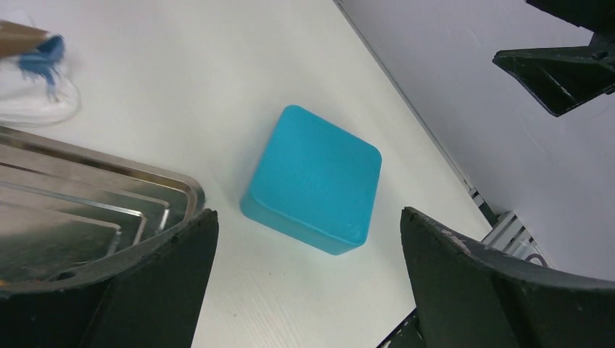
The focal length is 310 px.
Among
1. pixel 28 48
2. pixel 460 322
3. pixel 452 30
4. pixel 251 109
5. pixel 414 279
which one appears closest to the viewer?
pixel 460 322

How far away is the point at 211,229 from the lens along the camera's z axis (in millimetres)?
137

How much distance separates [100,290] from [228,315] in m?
0.37

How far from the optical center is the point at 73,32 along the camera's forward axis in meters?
0.47

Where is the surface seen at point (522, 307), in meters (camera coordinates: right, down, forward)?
(0.043, 0.027, 0.063)

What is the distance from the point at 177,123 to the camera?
47.4cm

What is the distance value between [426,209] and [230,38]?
50.0 centimetres

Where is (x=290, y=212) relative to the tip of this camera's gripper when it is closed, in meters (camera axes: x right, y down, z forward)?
(-0.027, 0.032, 0.270)

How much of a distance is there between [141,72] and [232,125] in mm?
160

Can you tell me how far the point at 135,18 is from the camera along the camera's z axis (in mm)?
520

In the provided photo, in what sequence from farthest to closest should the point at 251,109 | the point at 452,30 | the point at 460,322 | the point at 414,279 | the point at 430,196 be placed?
the point at 452,30, the point at 430,196, the point at 251,109, the point at 414,279, the point at 460,322

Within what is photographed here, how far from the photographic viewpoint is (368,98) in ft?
2.23

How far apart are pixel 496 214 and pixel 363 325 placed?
0.47 metres

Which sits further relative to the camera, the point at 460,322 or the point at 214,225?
the point at 214,225

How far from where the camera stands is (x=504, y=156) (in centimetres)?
69.5

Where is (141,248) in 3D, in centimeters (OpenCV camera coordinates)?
(-5.2, 2.2, 9.5)

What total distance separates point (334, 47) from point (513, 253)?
0.59 m

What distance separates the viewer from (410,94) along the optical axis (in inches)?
31.98

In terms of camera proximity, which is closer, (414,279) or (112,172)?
(414,279)

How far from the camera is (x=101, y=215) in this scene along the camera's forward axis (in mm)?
382

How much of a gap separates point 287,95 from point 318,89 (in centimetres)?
7.6

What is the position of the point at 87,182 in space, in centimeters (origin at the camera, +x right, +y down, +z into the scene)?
(-28.3, 0.9, 39.0)

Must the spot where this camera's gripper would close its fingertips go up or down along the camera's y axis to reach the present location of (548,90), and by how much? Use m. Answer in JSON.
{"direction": "up", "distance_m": 0.095}

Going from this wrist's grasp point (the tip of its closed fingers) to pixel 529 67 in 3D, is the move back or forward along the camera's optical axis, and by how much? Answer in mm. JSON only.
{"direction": "forward", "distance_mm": 131}

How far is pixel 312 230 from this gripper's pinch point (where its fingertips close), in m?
0.29

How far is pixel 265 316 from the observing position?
41.2 centimetres

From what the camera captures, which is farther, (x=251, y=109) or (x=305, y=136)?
(x=251, y=109)
